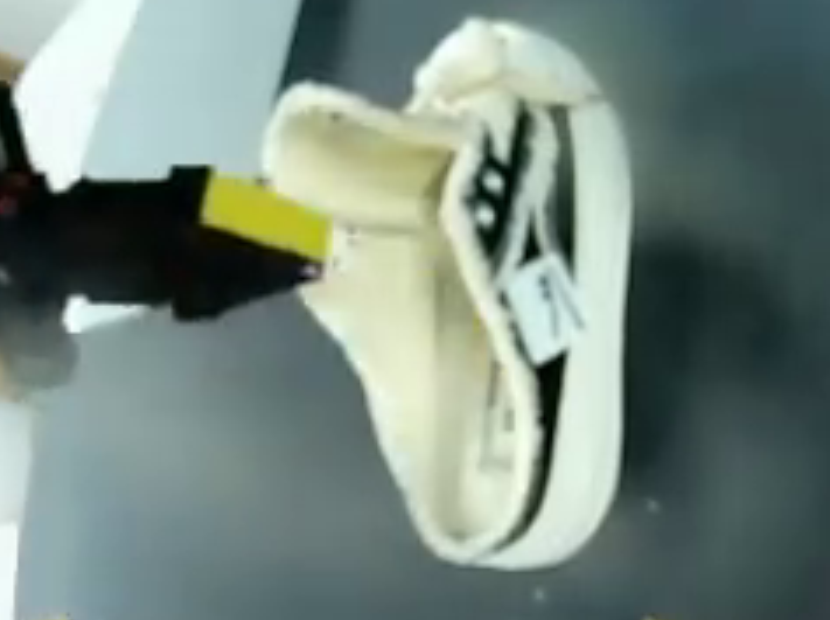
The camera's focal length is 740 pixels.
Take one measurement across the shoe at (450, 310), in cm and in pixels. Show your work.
True span ~ 12.5 cm
Edge pixels: (341, 343), (630, 258)
Span in pixels = sqrt((630 - 341)**2 + (343 - 258)**2) = 301 px
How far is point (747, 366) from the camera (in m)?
0.252
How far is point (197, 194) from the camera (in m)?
0.198
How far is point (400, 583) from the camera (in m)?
0.352
